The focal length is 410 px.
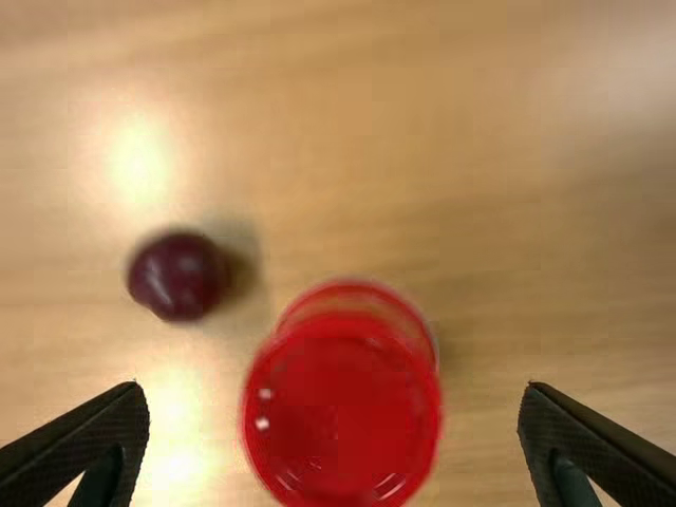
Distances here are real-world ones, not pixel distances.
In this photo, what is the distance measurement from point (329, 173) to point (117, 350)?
167mm

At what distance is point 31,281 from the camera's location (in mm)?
256

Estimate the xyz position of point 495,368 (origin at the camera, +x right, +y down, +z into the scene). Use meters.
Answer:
(0.092, 0.063, 0.227)

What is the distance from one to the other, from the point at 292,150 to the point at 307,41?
0.072 m

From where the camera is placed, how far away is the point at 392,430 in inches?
4.61

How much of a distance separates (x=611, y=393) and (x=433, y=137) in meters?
0.174

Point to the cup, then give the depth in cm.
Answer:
[343,406], 11.8 cm

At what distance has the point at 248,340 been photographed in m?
0.241

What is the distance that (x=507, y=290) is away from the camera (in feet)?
0.759

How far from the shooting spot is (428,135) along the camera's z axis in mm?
245

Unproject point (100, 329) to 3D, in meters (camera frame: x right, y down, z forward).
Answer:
(-0.141, 0.045, 0.249)

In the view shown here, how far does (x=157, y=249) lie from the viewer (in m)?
0.207

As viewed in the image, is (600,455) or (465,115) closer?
(600,455)

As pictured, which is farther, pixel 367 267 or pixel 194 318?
pixel 367 267

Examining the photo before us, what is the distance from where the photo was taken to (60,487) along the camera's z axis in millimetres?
67

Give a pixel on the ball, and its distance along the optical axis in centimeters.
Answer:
(176, 275), 20.6 centimeters

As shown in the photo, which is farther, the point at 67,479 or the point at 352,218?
the point at 352,218

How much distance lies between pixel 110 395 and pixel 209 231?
6.89 inches

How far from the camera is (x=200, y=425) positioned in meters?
0.237
